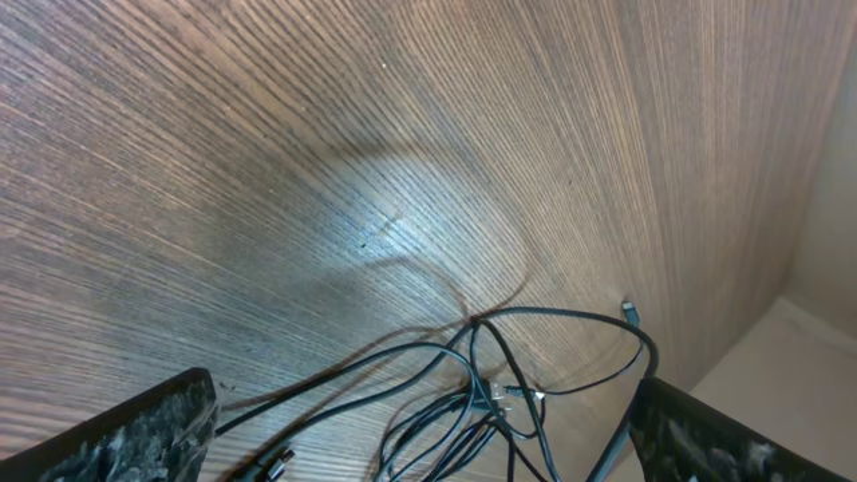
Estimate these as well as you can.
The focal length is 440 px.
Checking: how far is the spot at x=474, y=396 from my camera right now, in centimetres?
32.8 centimeters.

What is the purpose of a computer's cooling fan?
It moves air through the computer to carry heat away from its components.

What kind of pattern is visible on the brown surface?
Streaked lines resembling wood grain

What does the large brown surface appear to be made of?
Wood or a wood-look laminate

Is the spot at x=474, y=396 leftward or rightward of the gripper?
Right.

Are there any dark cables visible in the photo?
Yes, there are.

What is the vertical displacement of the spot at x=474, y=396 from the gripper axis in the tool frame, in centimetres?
Down: 17.8 centimeters.

